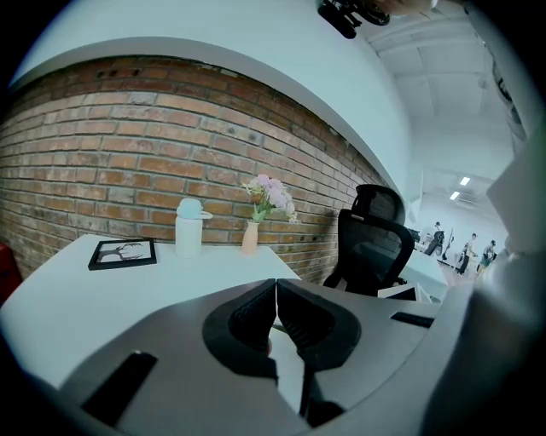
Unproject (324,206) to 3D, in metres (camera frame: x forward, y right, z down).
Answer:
(0.729, 0.298, -0.061)

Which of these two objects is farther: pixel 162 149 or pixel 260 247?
pixel 260 247

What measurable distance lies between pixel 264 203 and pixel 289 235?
0.30 meters

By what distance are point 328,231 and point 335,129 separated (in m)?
0.61

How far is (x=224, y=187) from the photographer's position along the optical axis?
0.45 m

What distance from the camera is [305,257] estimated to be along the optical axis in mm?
761

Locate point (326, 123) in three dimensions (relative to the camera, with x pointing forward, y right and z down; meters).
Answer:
(0.586, 0.286, -0.517)

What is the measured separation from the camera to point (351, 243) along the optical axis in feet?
2.15

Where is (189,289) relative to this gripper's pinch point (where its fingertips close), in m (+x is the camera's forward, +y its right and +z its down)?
(0.128, -0.199, 0.113)

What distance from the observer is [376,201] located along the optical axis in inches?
18.92

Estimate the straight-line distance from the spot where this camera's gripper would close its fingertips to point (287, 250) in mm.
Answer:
576

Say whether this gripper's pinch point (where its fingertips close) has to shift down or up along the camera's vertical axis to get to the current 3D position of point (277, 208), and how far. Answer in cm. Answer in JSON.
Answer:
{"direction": "up", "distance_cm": 8.1}

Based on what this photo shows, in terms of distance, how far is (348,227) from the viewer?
2.156 ft

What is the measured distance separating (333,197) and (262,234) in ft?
1.66

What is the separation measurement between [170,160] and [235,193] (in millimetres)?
254

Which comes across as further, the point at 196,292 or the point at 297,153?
the point at 297,153

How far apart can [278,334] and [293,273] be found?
22.6 centimetres

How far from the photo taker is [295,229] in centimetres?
65.9

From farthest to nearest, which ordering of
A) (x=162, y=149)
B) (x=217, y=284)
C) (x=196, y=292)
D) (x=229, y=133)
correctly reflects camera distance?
1. (x=229, y=133)
2. (x=162, y=149)
3. (x=217, y=284)
4. (x=196, y=292)

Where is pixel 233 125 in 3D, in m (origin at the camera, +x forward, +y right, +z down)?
(0.397, -0.147, -0.331)

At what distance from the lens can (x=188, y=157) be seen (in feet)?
1.17

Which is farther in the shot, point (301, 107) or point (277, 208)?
point (301, 107)

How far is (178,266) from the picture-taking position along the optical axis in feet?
0.96

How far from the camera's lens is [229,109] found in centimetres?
37.3

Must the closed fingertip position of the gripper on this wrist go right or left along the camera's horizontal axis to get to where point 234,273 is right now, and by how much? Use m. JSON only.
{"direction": "left", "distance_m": 0.122}

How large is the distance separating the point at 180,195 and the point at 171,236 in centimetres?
15.3

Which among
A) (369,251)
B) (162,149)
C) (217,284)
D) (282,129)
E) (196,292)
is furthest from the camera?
(369,251)
